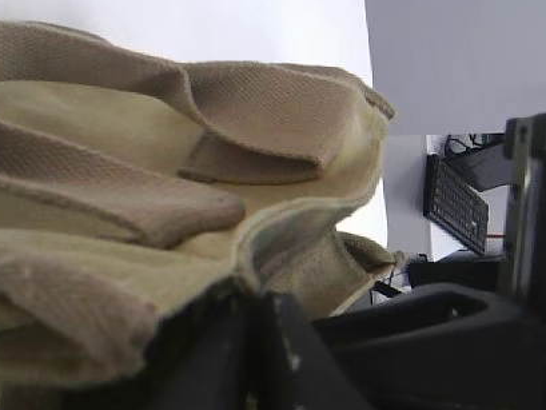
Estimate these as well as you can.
Report the depth value at the spot at pixel column 447, row 120.
1) 128.6 cm
2) 217.8 cm
3) 369.0 cm
1
Depth-wise, which is further back, the spot at pixel column 349, row 363 or the spot at pixel column 180, row 342?
1) the spot at pixel column 180, row 342
2) the spot at pixel column 349, row 363
2
Which is nearer to the camera, would you say: the spot at pixel column 471, row 62 or the spot at pixel column 309, row 330?
1) the spot at pixel column 309, row 330
2) the spot at pixel column 471, row 62
1
